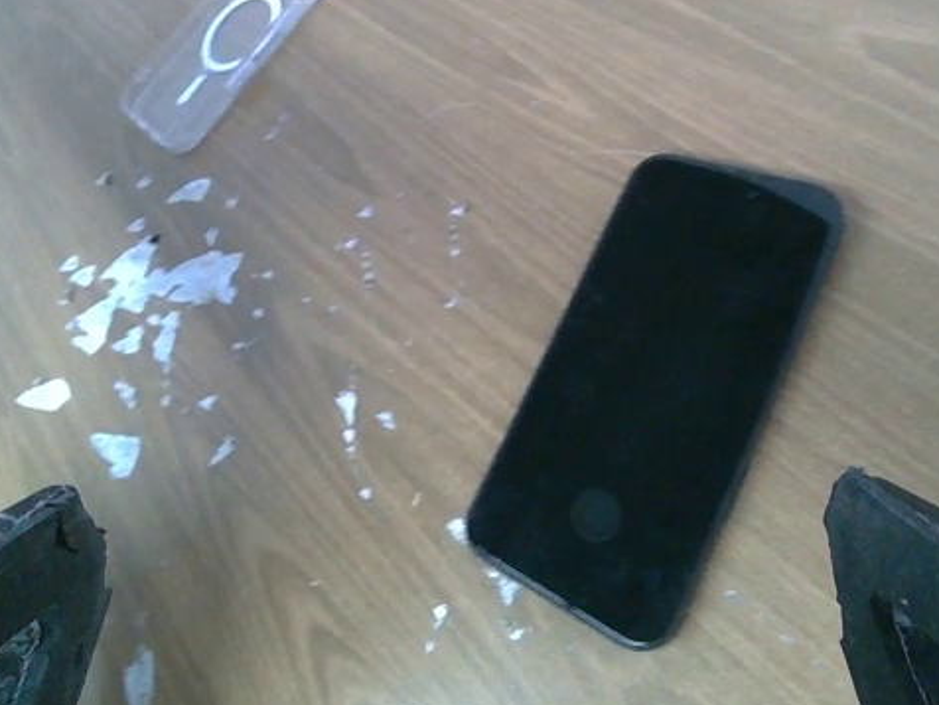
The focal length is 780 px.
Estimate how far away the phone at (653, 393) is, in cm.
23.9
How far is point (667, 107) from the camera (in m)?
0.285
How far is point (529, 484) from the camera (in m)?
0.239
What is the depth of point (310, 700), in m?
0.247
